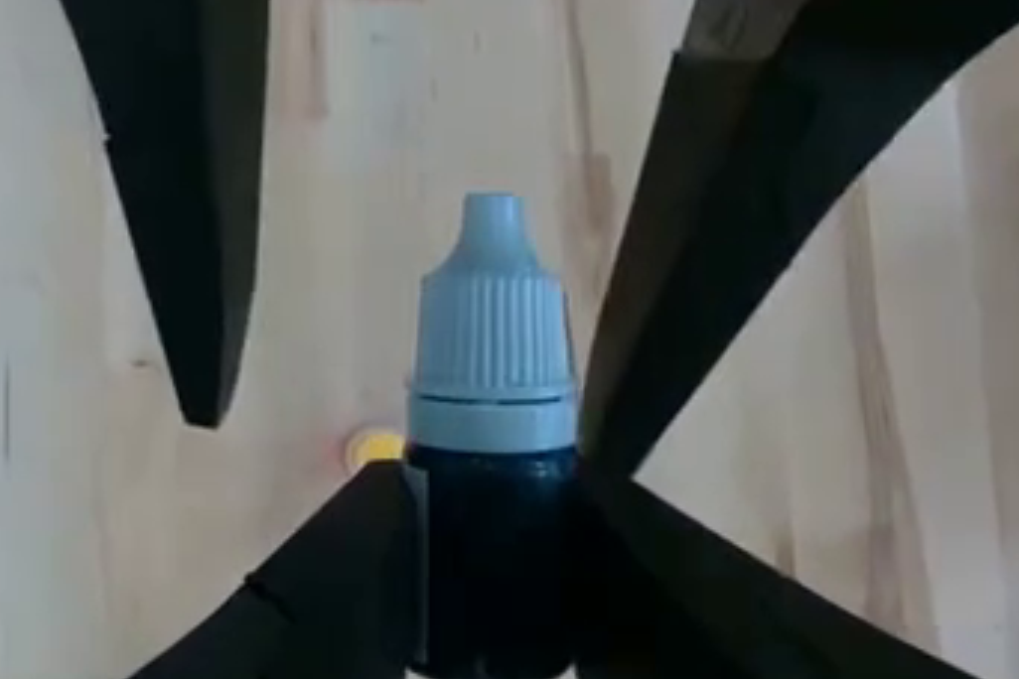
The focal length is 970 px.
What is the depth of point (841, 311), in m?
0.392
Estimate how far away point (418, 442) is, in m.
0.096
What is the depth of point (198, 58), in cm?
9.1
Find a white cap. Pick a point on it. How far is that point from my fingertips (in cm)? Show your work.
Where the fingertips would meet: pixel (506, 511), depth ≈ 10.9 cm
White cap: pixel (493, 379), depth ≈ 9.3 cm
Forward = object depth - fingertip depth = 9.3 - 10.9 = -1.6 cm
Right of the fingertips ≈ -0.3 cm
Down from the fingertips ≈ -1.5 cm
Straight-line distance = √(forward² + right² + down²) = √((-1.6)² + (-0.3)² + (-1.5)²) = 2.2 cm
